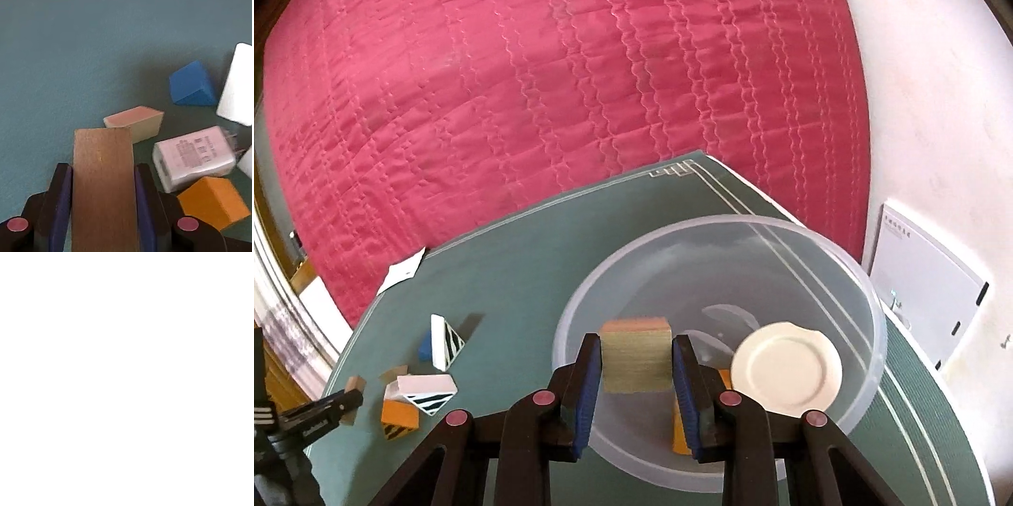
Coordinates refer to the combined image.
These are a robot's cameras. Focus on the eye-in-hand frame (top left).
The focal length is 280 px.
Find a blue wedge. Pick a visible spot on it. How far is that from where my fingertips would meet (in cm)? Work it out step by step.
Where the fingertips would meet: pixel (105, 170), depth ≈ 13.1 cm
Blue wedge: pixel (192, 85), depth ≈ 19.8 cm
Forward = object depth − fingertip depth = 19.8 − 13.1 = 6.7 cm
Right of the fingertips ≈ 6.4 cm
Down from the fingertips ≈ -4.4 cm
Total distance = √(forward² + right² + down²) = √(6.7² + 6.4² + (-4.4)²) = 10.3 cm
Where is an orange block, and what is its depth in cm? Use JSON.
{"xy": [214, 200], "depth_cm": 12.8}
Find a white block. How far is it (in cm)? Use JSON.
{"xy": [244, 85], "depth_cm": 18.8}
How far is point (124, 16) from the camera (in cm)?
28.6
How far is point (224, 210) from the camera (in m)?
0.123
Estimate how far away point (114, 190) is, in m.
0.109
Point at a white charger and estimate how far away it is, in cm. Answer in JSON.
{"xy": [192, 155], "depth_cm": 15.2}
